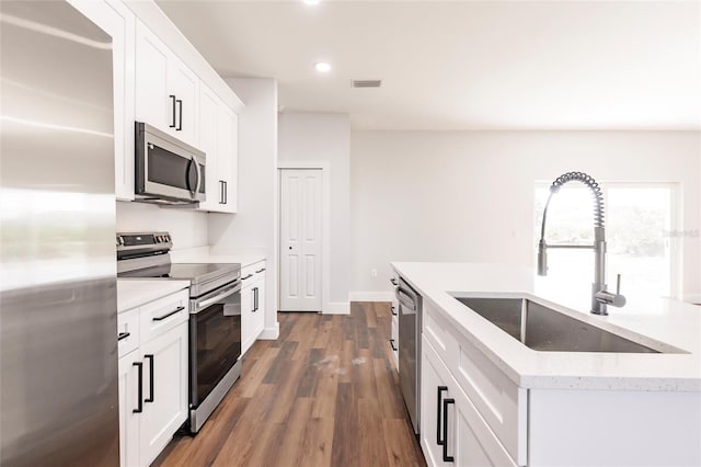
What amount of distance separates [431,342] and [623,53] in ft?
11.1

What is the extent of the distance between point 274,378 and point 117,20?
2.45 m

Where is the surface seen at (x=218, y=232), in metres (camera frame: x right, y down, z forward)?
(-1.35, -0.01, 3.92)

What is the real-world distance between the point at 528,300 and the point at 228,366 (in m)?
1.95

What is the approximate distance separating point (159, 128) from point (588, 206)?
639 centimetres

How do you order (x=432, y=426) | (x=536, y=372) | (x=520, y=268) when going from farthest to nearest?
(x=520, y=268) > (x=432, y=426) > (x=536, y=372)

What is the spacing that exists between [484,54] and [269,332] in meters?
3.32

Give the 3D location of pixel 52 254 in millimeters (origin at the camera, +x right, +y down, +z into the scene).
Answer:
(-639, 46, 819)

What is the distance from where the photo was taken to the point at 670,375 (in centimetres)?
71

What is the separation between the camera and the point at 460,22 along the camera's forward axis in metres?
2.85

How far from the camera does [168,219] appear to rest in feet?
10.2

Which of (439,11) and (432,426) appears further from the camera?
(439,11)

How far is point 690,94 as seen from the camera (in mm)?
4402

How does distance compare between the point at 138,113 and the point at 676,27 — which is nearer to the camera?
the point at 138,113

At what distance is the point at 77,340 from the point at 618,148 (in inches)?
288

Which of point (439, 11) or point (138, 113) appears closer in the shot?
point (138, 113)

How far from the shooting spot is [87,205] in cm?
93

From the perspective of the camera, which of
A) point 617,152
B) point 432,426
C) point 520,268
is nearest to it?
point 432,426

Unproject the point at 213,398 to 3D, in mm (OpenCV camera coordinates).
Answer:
(-829, 994, 2309)

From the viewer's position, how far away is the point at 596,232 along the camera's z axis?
3.98 feet

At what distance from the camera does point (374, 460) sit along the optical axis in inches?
73.9

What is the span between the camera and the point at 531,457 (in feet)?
2.41

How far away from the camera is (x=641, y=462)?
2.34 feet
